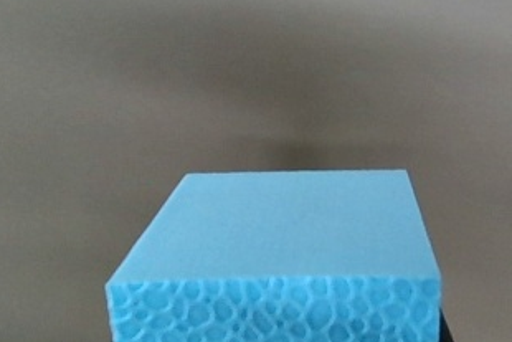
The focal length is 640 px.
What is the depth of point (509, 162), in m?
0.267
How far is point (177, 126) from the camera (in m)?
0.262
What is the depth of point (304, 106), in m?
0.260
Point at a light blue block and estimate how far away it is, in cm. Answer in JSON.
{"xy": [273, 304], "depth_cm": 11.4}
